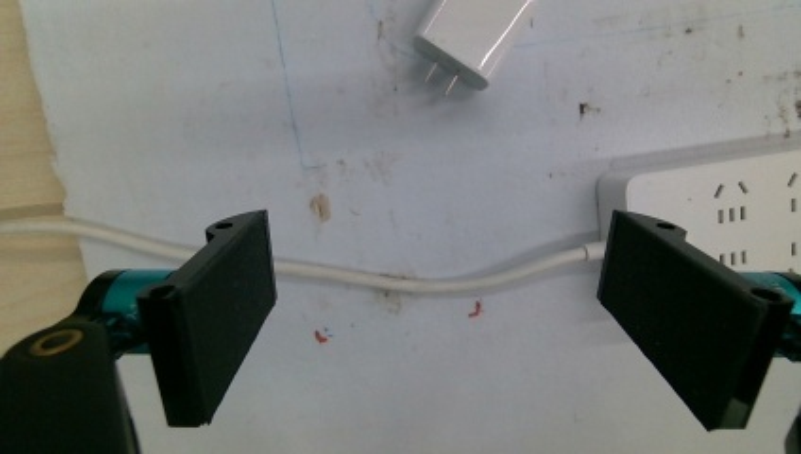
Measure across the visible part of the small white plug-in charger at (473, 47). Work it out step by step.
Actual size ≈ 5.1 cm
Opposite edges: (414, 47), (511, 47)
Size in the image = 511 - 414 = 97 px
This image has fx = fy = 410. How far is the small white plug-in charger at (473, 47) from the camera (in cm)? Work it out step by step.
Depth = focal length × actual size / size in the image = 410 × 5.1 / 97 = 21.6 cm
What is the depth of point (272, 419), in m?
0.256
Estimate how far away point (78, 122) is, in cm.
22.7
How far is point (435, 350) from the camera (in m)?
0.256
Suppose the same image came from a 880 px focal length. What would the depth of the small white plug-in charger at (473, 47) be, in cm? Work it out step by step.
Depth = focal length × actual size / size in the image = 880 × 5.1 / 97 = 46.3 cm
